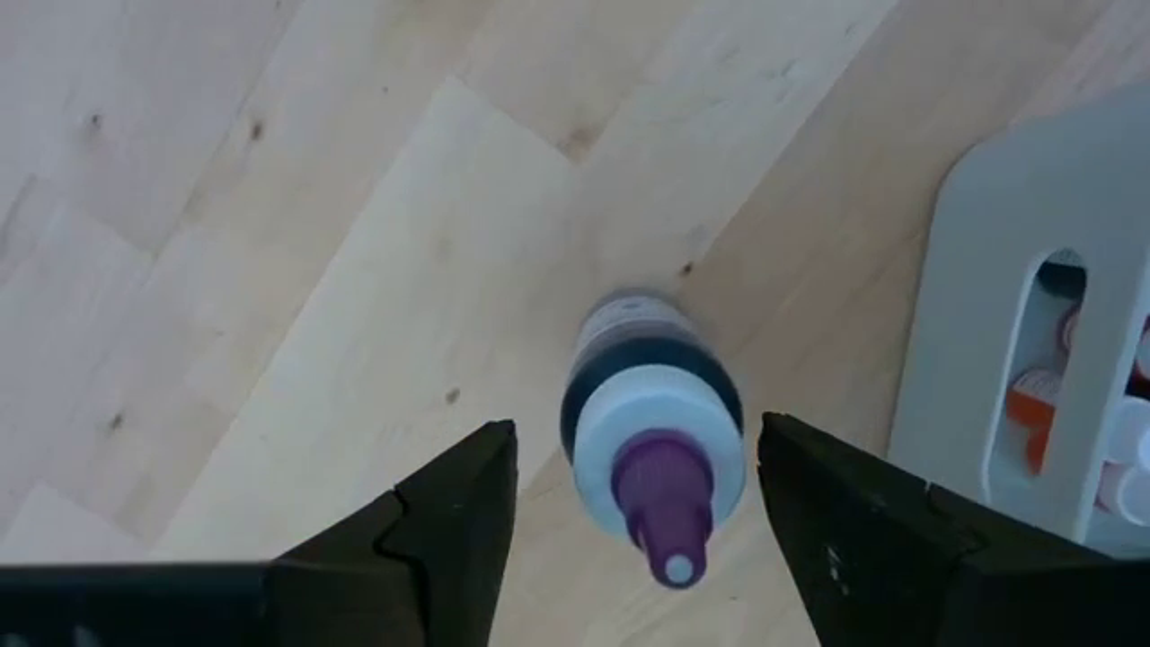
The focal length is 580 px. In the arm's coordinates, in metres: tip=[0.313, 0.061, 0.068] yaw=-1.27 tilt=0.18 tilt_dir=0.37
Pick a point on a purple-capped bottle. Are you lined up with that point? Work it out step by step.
Purple-capped bottle: at (653, 446)
Spot straight below the gripper: (633, 430)
Error right in the image ≈ 0.002 m
Error up in the image ≈ 0.003 m
Image right, in the arm's axes = (cos(yaw), sin(yaw)) = (cos(-1.27), sin(-1.27)) = (0.296, -0.955)
Image up, in the arm's axes = (-sin(yaw), cos(yaw)) = (0.955, 0.296)
Move = error right · image right + error up · image up = 0.002 · (0.296, -0.955) + 0.003 · (0.955, 0.296) = (0.003, -0.001) m
Target = tip + move = (0.313, 0.061) + (0.003, -0.001) = (0.316, 0.060) m
Distance to move = √(0.003² + (-0.001)²) = 0.003 m
Lined up (within 0.02 m)? 0.003 < 0.02, so yes
